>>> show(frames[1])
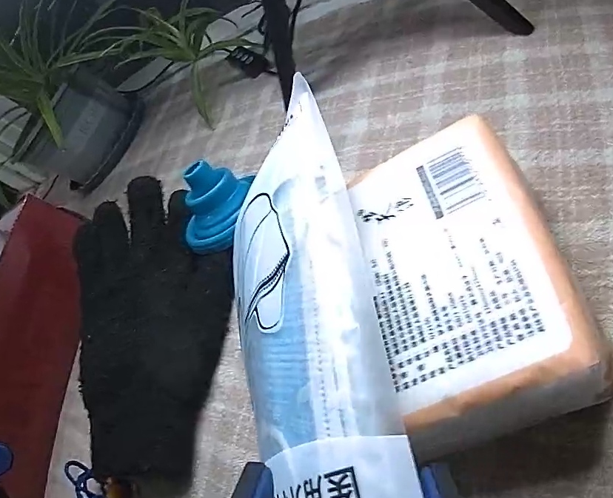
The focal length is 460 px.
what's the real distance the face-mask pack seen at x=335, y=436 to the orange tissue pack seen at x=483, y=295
6.0 cm.
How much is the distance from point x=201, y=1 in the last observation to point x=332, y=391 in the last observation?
49.5 cm.
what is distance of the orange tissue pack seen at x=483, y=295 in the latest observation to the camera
12.8 cm.
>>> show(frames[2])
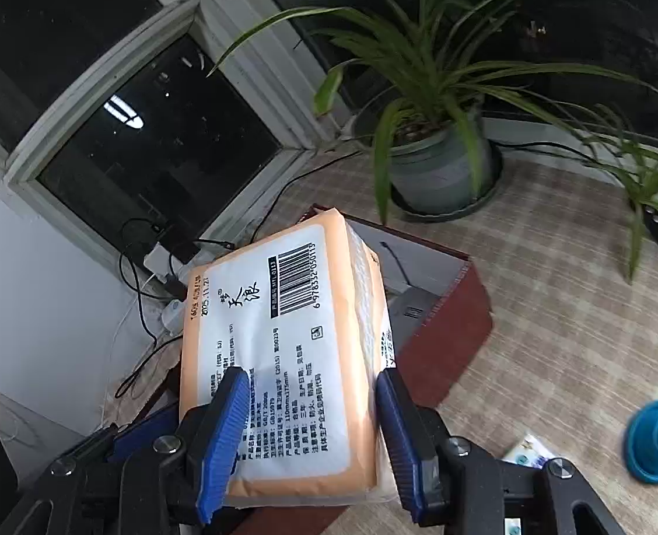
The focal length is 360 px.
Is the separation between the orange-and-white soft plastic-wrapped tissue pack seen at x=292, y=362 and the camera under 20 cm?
Yes.
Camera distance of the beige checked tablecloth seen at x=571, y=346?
24.3 cm.
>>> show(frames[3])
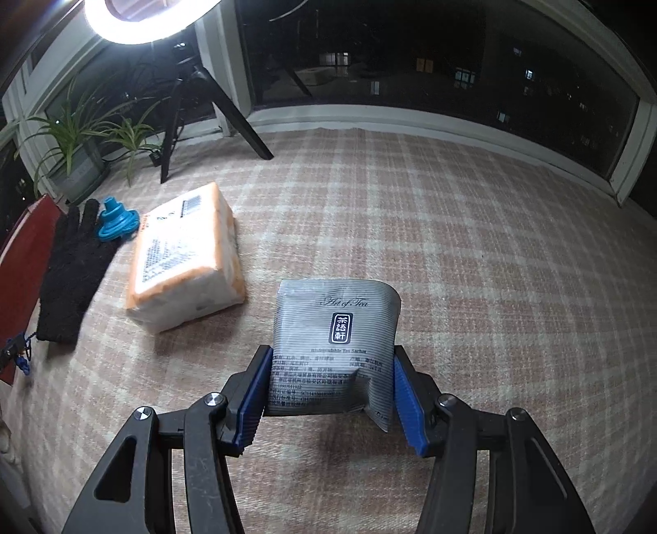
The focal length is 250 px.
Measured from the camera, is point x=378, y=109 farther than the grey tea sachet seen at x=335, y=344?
Yes.
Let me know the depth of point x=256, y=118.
35.9 cm.
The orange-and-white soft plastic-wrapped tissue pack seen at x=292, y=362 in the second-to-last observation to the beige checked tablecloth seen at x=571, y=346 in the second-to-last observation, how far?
24.9 cm.
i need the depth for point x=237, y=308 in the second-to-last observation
13.6 cm.
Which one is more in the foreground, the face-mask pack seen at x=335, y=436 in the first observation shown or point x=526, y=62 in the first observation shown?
The face-mask pack seen at x=335, y=436 in the first observation shown.
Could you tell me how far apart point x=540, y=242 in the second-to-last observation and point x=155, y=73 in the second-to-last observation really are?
60.4 cm.
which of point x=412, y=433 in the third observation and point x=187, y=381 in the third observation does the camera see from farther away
Point x=187, y=381 in the third observation.
